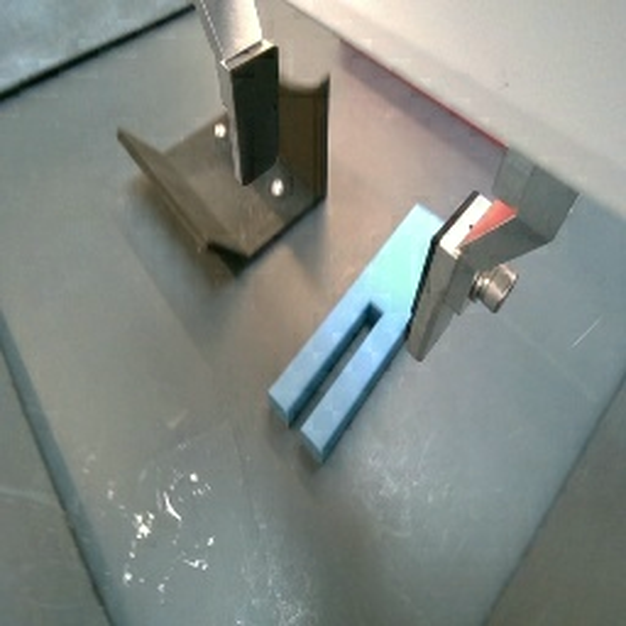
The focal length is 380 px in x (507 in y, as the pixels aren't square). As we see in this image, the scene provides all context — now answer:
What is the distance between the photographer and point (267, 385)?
0.230 m

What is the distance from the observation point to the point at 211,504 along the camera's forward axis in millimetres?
199

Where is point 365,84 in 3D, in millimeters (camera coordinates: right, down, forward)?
(59, -170, 374)

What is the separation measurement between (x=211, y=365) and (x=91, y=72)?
310 mm

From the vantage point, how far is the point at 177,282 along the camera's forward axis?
0.266m

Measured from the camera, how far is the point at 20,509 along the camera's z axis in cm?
17.9

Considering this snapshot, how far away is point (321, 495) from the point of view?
201 millimetres

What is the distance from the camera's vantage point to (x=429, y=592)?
18.0 cm

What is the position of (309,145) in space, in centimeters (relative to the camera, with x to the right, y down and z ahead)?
(0.3, -9.2, 27.7)

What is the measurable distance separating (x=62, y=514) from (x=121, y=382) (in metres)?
0.063

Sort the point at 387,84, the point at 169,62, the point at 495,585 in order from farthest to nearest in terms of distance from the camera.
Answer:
the point at 169,62 → the point at 387,84 → the point at 495,585

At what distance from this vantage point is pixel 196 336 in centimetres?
24.6

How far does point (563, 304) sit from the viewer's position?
0.829ft

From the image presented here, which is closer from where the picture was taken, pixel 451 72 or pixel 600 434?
pixel 451 72

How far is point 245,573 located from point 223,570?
11 mm

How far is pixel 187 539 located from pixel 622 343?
0.895 ft

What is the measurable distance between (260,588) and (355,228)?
0.189m

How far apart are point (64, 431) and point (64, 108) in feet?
0.863

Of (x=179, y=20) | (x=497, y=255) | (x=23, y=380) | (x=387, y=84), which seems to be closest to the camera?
(x=497, y=255)

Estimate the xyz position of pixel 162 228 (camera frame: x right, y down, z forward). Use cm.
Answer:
(-10.8, -4.9, 29.0)

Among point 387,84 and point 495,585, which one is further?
point 387,84

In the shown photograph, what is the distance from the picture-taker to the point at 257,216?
0.284m

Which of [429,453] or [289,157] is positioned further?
[289,157]
